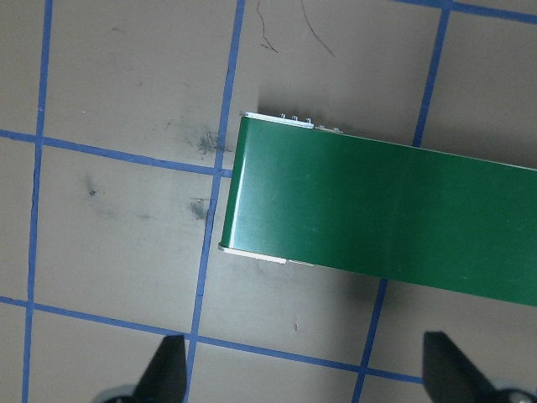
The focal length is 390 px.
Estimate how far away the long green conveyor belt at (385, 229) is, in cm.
43.1
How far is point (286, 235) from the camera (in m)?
0.436
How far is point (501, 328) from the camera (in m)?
0.511
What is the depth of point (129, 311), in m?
0.543
